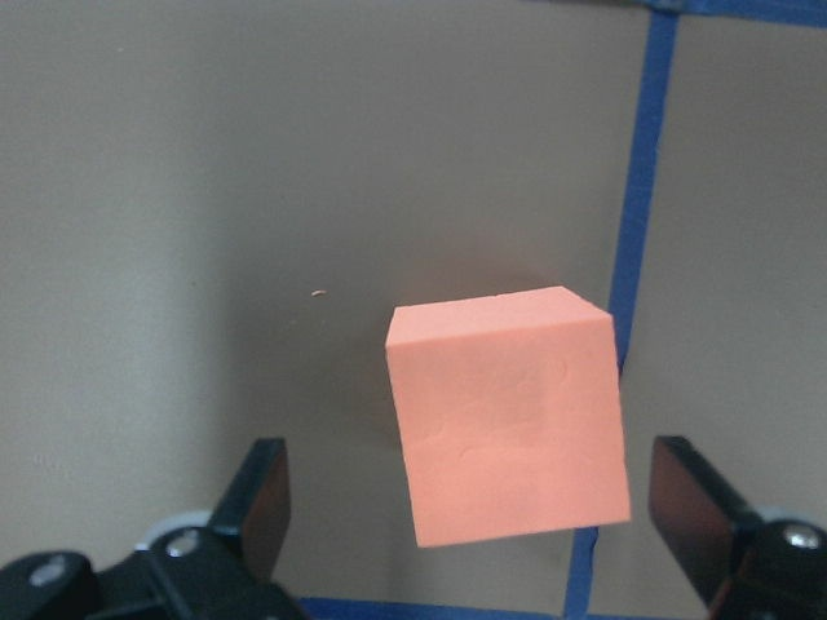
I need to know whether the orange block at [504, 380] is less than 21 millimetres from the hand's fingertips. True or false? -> False.
